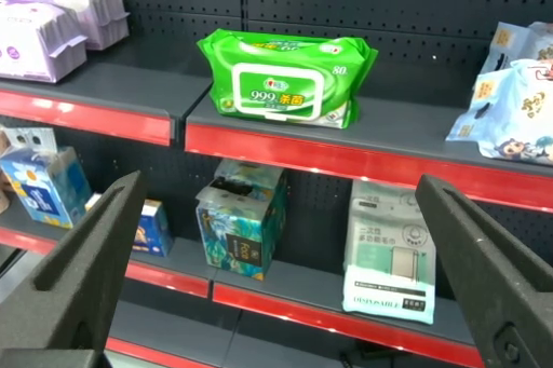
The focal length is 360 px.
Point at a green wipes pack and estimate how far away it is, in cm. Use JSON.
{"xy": [290, 79], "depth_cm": 43.1}
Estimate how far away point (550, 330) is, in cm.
6.9
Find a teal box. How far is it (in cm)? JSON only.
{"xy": [46, 177], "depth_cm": 72.6}
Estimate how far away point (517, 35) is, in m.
0.480
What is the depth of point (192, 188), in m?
0.874
